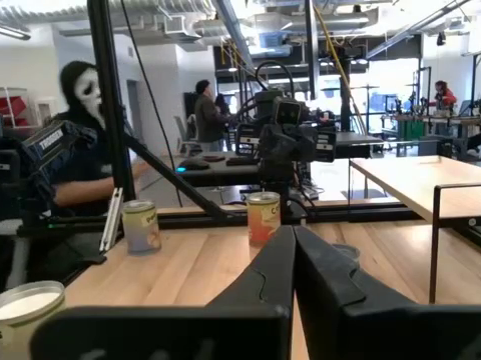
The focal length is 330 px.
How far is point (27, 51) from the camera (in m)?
4.282
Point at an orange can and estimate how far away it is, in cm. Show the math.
Pixel: (264, 208)
Edges: (247, 219), (279, 218)
Apparent size = sqrt((279 - 247)^2 + (219 - 218)^2) = 32 px
Physical size ≈ 6.0 cm
Distance = focal length * physical size / apparent size = 330 * 6.0 / 32 = 61.9 cm
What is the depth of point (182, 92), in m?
4.916
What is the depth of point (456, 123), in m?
4.324
